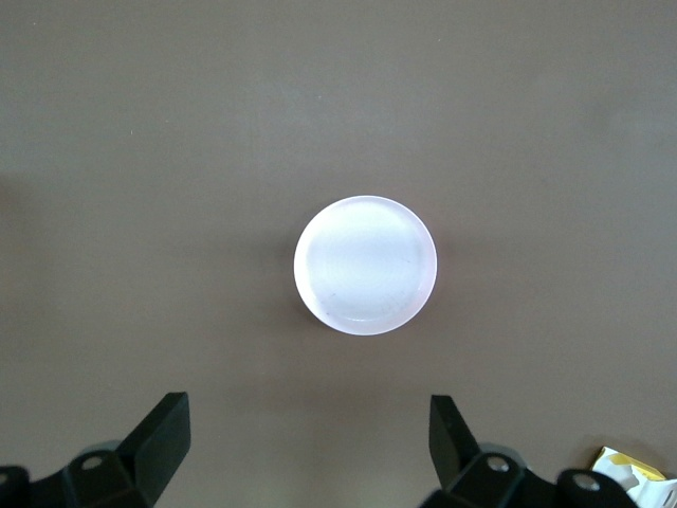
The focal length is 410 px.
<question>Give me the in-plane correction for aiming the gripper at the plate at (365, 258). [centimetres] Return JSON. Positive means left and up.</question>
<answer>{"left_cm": -4.7, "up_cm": 1.1}</answer>
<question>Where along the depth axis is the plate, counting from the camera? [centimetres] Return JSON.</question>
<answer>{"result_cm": 54.4}</answer>
